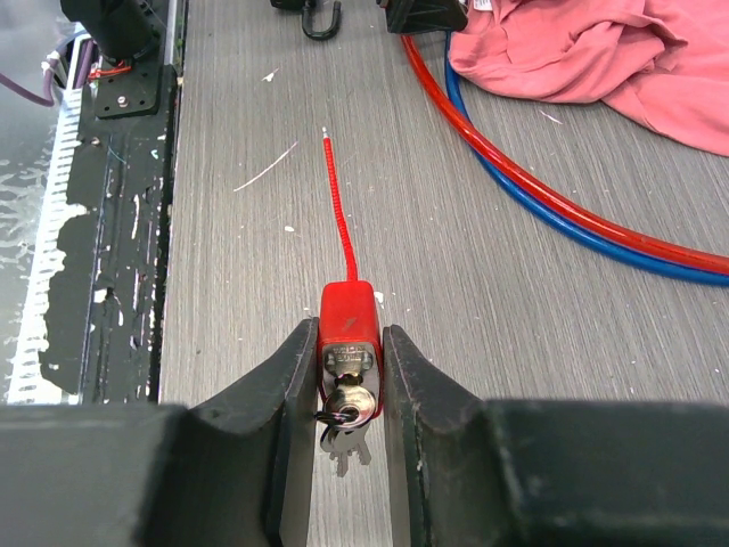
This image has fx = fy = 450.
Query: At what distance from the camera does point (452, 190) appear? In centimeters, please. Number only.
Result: 40.7
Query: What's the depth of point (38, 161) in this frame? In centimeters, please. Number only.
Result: 47.2
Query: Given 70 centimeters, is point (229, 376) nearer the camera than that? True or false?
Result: true
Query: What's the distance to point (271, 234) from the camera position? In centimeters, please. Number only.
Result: 41.2
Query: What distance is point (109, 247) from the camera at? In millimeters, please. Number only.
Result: 425
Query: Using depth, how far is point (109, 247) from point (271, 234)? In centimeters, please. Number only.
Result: 15.9
